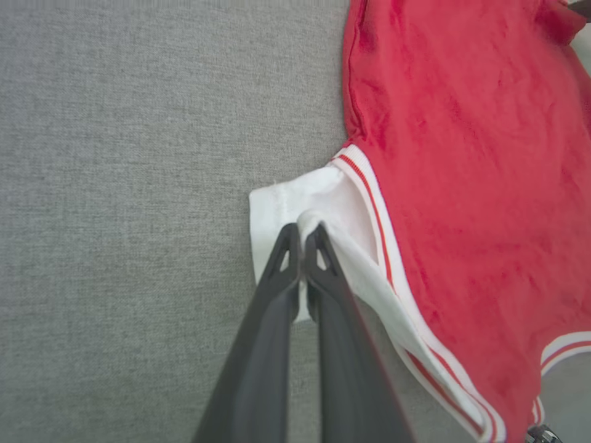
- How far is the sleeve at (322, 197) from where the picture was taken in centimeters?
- about 15.3 cm
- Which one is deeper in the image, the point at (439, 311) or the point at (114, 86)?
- the point at (439, 311)
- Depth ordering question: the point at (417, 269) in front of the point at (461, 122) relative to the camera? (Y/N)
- Y
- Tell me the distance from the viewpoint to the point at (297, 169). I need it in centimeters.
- about 16.3 cm
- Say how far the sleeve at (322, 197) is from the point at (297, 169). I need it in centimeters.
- about 2.2 cm
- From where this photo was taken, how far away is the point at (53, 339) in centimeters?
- about 11.6 cm
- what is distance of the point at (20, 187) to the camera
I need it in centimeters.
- about 11.8 cm
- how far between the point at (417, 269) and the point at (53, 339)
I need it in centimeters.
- about 17.8 cm
